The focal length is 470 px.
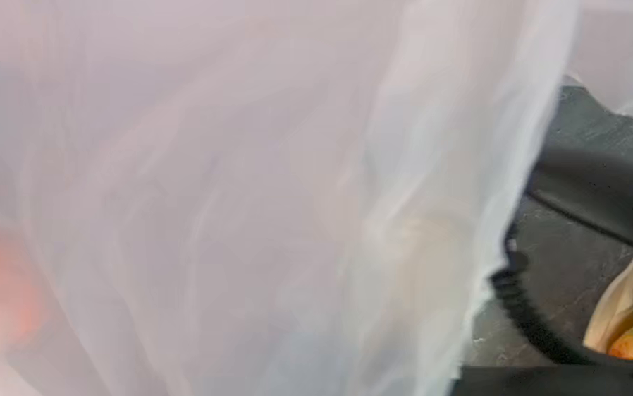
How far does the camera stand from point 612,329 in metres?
0.274

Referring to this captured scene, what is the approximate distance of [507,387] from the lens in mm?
134

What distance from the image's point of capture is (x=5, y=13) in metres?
0.307

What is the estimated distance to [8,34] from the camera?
12.01 inches
